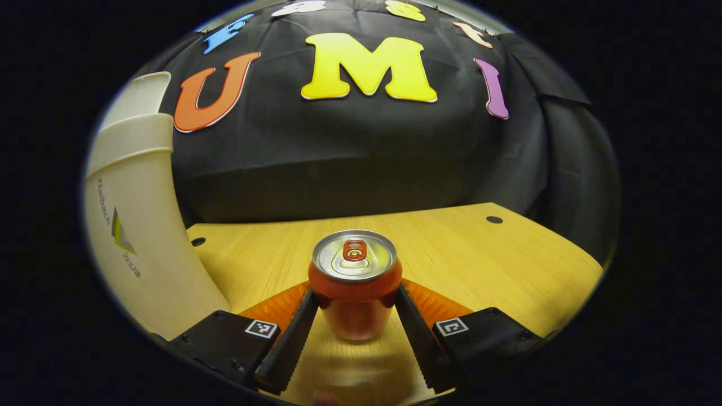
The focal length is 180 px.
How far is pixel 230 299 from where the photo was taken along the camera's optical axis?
18.3cm

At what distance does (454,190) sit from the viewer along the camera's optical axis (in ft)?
1.549

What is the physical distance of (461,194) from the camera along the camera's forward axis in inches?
18.88

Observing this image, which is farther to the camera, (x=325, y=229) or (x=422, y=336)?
(x=325, y=229)

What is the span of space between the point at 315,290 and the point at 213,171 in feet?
1.488

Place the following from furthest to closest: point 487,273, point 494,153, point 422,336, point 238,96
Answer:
point 494,153, point 238,96, point 487,273, point 422,336

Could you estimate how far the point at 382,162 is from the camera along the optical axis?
16.58 inches

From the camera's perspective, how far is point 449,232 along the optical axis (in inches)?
14.69

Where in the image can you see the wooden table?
(480, 253)

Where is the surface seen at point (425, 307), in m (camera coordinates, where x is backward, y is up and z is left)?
(-0.093, -0.072, -0.041)

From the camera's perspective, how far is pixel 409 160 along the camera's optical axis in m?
0.425

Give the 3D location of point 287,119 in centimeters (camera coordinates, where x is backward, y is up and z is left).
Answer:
(-34.2, 22.8, 16.6)

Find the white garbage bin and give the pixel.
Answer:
(135, 225)

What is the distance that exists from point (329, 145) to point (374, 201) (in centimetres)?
20.0

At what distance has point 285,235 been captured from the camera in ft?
1.297

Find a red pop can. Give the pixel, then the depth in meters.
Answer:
(356, 287), 0.095 meters

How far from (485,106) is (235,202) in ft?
2.598

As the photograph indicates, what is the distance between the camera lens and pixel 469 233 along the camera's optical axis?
360 mm

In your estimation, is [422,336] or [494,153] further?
[494,153]

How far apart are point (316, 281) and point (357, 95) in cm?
41.3
